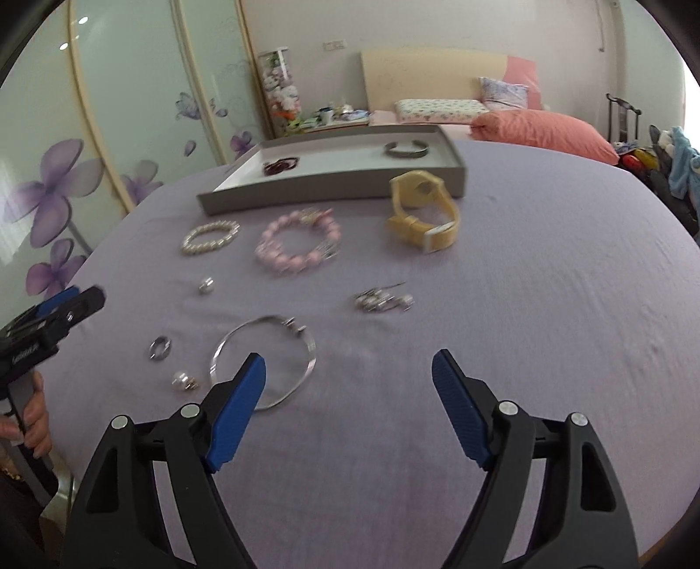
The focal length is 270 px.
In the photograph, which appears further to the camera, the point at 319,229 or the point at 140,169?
the point at 140,169

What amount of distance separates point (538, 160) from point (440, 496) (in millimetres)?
459

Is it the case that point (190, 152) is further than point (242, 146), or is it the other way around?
point (242, 146)

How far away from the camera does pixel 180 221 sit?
335 mm

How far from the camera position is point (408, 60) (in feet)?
4.882

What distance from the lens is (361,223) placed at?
0.244m

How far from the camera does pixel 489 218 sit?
22.4 cm

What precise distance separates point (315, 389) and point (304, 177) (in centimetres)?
21.0

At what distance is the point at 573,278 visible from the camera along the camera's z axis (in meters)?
0.159

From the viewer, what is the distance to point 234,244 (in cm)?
25.6

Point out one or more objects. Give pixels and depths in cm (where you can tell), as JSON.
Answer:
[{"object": "silver bangle", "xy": [312, 352]}, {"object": "yellow watch", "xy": [422, 210], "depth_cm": 24.5}]

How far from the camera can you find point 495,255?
0.623 ft

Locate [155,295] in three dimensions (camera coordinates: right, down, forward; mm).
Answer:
(-197, 11, 223)

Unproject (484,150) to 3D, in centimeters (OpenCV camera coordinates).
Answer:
(21.5, -21.3, 35.4)

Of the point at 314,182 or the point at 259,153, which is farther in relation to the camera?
the point at 259,153

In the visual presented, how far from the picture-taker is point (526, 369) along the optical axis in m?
0.124

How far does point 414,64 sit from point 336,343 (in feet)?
7.308

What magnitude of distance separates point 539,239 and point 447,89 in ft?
6.944
